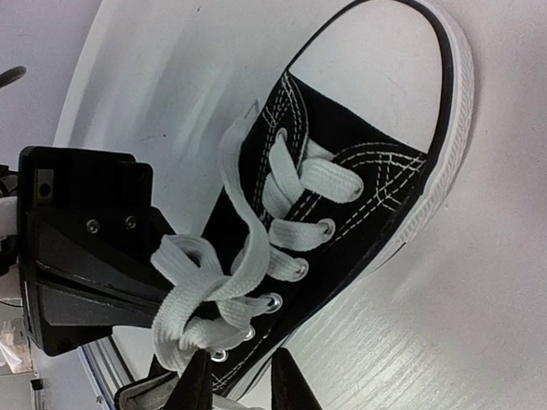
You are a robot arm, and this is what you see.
Measured at the fingertips, my distance to the shoe @ column 343, row 167 is 7 centimetres.
Measured at the fingertips, my distance to the white rubber sole @ column 438, row 184 is 8 centimetres.
